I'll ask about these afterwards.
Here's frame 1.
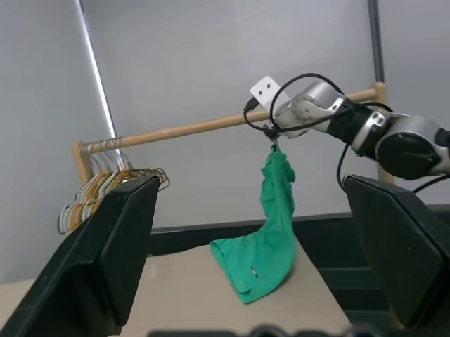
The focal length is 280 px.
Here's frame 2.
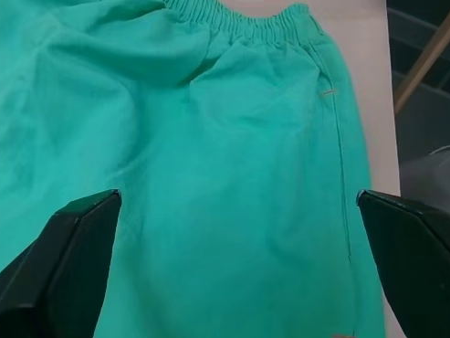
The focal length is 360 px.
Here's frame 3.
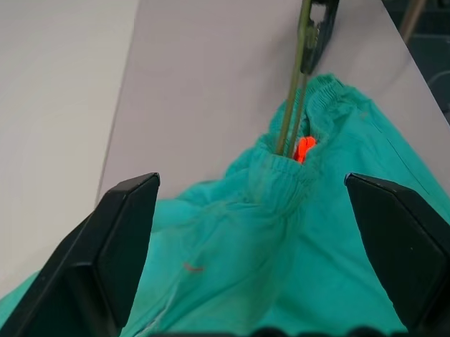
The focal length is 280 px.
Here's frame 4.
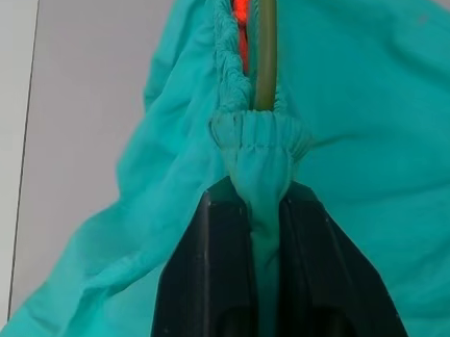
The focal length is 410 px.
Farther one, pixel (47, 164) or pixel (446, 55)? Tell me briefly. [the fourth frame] Of pixel (47, 164) and pixel (446, 55), the one farther from the camera is pixel (47, 164).
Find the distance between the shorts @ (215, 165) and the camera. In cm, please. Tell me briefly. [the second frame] The camera sees the shorts @ (215, 165) at a depth of 17.8 centimetres.
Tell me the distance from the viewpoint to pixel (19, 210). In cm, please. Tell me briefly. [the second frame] In camera coordinates, pixel (19, 210) has a depth of 15.5 centimetres.
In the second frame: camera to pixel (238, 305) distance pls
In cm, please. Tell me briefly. Pixel (238, 305) sits 14.5 centimetres from the camera.
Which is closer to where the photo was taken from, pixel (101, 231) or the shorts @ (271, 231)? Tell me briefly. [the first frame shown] Comparing pixel (101, 231) and the shorts @ (271, 231), the smaller distance from the camera belongs to pixel (101, 231).
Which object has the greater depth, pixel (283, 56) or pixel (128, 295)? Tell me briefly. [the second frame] Of pixel (283, 56) and pixel (128, 295), the one with the larger depth is pixel (283, 56).
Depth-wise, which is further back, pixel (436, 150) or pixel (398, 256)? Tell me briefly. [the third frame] As for pixel (436, 150) and pixel (398, 256), the farther away is pixel (436, 150).
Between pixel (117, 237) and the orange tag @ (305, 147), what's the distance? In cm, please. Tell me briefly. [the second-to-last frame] The actual distance between pixel (117, 237) and the orange tag @ (305, 147) is close to 23.2 centimetres.
